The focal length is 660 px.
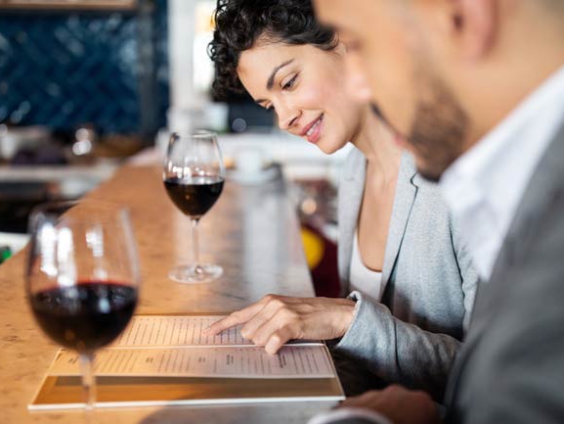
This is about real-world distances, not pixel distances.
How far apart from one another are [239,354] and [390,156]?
919 millimetres

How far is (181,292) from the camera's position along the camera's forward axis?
1286mm

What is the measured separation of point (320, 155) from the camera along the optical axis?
14.8 feet

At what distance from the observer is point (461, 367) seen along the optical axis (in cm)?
78

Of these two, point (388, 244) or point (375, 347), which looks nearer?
point (375, 347)

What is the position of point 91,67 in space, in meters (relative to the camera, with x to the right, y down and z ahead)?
(-1.47, -1.12, 5.09)

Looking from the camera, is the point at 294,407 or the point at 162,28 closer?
the point at 294,407

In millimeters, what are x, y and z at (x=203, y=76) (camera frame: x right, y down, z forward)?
(-581, -1002, 4890)

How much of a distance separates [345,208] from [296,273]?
448 millimetres

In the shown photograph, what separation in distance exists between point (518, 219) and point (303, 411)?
35 centimetres

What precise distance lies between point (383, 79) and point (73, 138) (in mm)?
4351

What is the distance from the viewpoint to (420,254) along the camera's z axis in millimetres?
1443

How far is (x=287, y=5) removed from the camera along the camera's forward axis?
5.01 feet

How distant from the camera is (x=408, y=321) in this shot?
1.51 metres

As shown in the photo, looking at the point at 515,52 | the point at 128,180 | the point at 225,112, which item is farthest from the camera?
the point at 225,112

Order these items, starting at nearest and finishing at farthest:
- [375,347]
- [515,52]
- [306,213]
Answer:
[515,52] → [375,347] → [306,213]

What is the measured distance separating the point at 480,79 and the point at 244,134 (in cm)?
377

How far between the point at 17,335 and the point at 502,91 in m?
0.82

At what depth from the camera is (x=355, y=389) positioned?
1285mm

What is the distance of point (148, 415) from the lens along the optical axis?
82 centimetres

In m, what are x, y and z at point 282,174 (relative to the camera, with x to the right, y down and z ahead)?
(0.00, -0.15, 2.61)

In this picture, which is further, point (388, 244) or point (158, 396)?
point (388, 244)

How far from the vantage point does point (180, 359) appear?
0.96 metres
